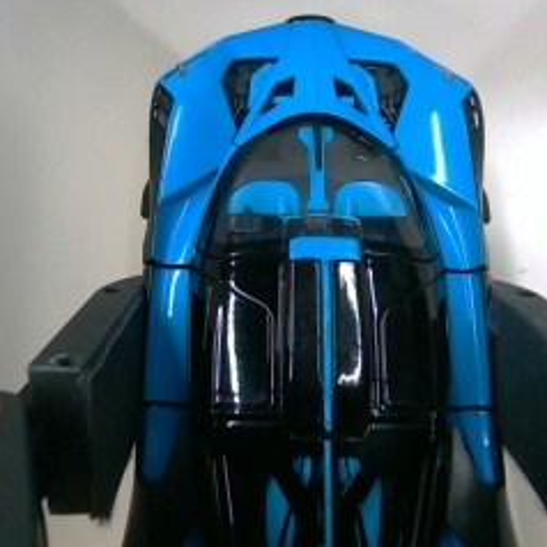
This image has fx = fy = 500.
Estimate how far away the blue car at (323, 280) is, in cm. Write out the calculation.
Real span ≈ 5.9 cm
Edges: (145, 280), (486, 280)
Span in pixels = 486 - 145 = 341 px
Distance from the camera = focal length * real span / span in pixels = 500 * 5.9 / 341 = 8.7 cm
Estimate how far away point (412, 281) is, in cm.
8.4
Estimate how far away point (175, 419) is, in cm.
8.1
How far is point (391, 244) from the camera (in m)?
0.085
